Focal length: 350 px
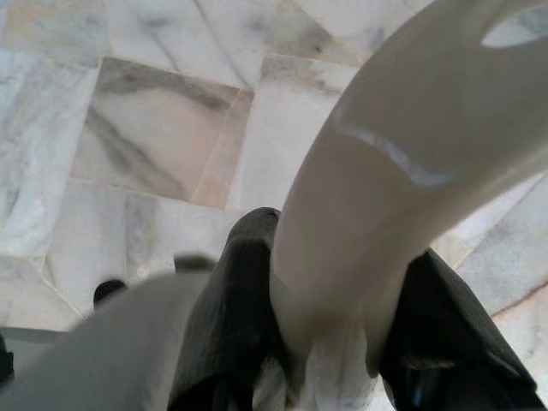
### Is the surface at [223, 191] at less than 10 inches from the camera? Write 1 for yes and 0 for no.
0

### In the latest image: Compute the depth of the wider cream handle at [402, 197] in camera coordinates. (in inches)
2.9 inches

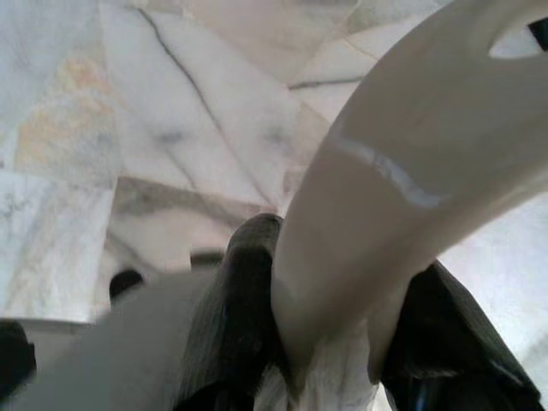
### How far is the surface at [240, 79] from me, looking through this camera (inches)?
25.5 inches

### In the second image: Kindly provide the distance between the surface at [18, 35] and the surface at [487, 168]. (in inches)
34.3 inches

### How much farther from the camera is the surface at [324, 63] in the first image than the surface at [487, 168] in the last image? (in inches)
24.2 inches

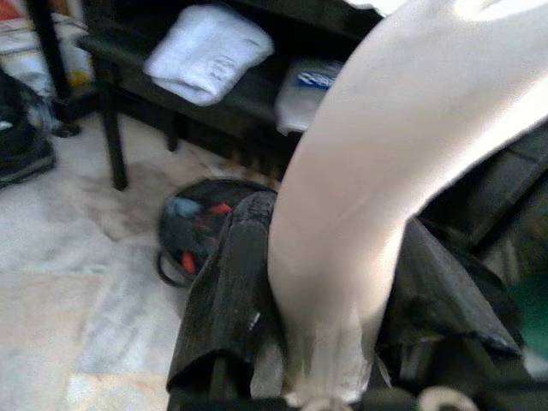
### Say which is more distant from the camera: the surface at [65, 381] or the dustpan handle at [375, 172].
the surface at [65, 381]

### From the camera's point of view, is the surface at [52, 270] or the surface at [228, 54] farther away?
the surface at [52, 270]

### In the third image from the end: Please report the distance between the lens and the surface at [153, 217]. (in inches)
26.0 inches

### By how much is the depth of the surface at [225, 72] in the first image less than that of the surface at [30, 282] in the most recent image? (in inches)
4.8 inches

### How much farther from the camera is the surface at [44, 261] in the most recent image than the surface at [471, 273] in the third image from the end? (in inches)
7.5 inches

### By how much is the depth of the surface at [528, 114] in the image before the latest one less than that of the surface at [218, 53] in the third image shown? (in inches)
22.7 inches

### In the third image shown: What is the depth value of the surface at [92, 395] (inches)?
26.1 inches

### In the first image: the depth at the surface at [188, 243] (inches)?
25.8 inches

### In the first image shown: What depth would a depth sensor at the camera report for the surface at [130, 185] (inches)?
26.3 inches

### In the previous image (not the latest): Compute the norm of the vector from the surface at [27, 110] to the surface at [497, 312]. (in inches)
37.6 inches

